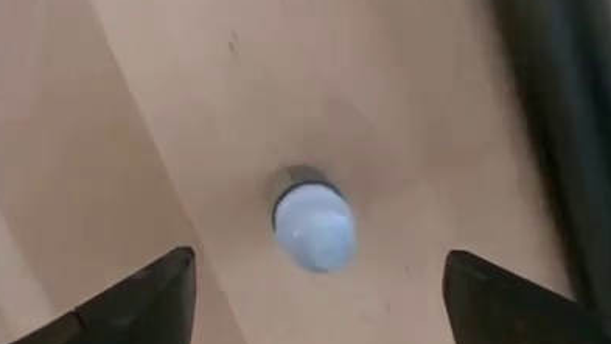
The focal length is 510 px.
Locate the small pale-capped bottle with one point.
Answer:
(314, 226)

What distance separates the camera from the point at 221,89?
0.134 metres

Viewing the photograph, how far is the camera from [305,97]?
0.136 metres

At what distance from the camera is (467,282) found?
10.1 cm

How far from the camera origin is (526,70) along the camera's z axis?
137 millimetres

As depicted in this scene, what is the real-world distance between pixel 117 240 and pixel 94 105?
0.037 m

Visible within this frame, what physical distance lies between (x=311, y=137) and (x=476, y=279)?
6.0cm

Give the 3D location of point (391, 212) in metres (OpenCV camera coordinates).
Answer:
(0.024, 0.012, 0.144)

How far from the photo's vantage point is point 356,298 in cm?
14.7

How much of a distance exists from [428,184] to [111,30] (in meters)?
0.094

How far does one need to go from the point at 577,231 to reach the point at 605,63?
0.147 ft

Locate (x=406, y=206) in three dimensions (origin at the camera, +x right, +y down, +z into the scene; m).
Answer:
(0.028, 0.010, 0.144)

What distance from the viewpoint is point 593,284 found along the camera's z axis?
144mm

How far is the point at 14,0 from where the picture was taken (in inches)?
4.90

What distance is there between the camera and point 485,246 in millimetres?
148
